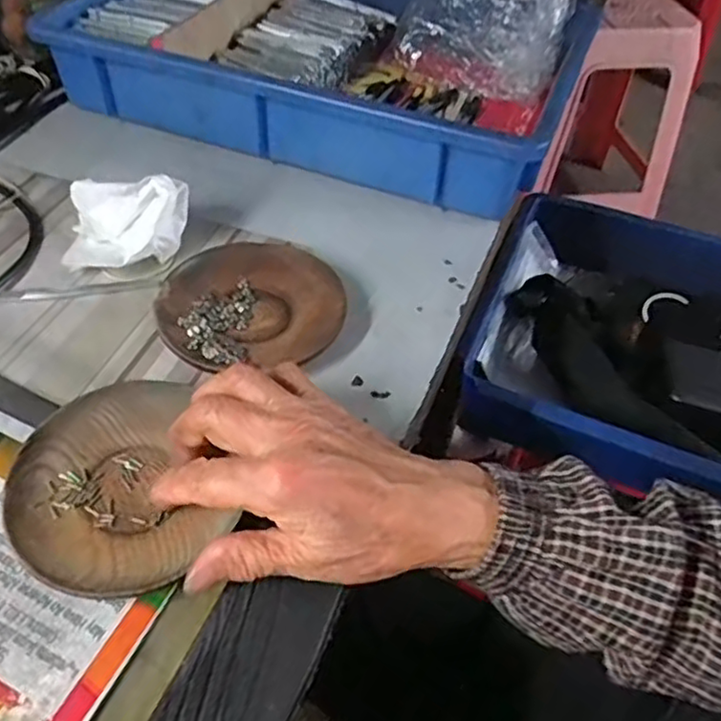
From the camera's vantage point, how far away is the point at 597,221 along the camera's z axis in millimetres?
688

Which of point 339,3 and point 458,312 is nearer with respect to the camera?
point 458,312

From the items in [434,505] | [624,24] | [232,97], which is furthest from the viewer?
[624,24]

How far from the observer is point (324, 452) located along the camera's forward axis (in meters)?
0.290

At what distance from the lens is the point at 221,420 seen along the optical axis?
30.0cm

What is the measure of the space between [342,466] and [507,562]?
0.272 ft

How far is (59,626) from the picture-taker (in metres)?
0.294

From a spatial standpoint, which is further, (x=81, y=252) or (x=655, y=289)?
(x=655, y=289)

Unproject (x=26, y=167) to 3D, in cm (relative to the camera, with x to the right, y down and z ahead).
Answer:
(-27.0, -15.6, 52.4)

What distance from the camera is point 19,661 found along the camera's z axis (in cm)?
28.3

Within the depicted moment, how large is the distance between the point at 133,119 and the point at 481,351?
1.207ft

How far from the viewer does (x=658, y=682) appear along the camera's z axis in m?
0.343

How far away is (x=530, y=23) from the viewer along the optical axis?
61.8 centimetres

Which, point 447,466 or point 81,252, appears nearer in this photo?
point 447,466

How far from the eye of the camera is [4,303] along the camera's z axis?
0.423 meters

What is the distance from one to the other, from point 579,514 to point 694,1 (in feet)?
8.412

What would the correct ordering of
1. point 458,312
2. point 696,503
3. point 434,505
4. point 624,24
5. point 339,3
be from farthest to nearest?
point 624,24 → point 339,3 → point 458,312 → point 696,503 → point 434,505

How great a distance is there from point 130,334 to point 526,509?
25.0cm

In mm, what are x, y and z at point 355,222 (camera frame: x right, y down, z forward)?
(-4, -105, 504)

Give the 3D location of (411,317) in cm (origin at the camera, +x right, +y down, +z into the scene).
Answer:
(3.3, -2.8, 44.1)

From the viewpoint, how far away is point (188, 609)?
0.303 m

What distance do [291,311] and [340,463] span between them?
163mm

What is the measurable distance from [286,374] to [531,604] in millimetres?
155
